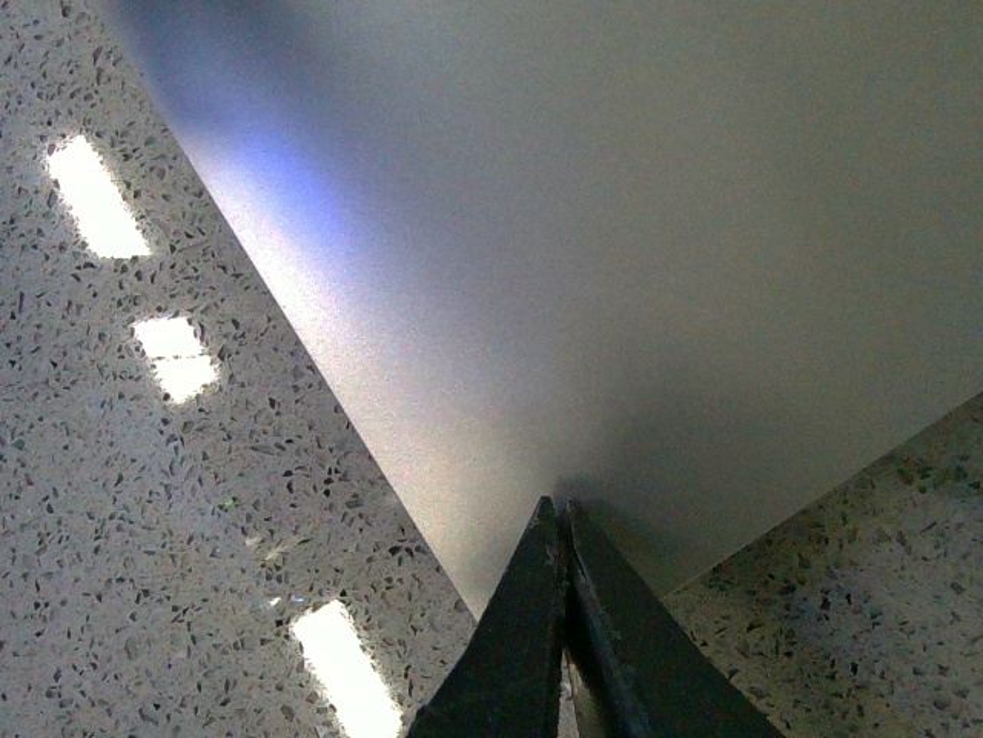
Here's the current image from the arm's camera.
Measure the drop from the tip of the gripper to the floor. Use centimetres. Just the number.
2.7
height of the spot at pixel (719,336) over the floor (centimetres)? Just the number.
1.9
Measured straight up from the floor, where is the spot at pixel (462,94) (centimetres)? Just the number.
2.1
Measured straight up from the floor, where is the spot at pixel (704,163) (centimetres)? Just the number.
2.0
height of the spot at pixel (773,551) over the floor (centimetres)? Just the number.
0.0
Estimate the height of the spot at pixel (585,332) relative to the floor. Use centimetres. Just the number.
2.1
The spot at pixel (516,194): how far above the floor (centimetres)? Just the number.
2.1
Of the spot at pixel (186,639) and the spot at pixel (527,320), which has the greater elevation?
spot at pixel (527,320)
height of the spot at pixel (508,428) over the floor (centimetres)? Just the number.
1.8
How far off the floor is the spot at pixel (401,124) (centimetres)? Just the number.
1.9
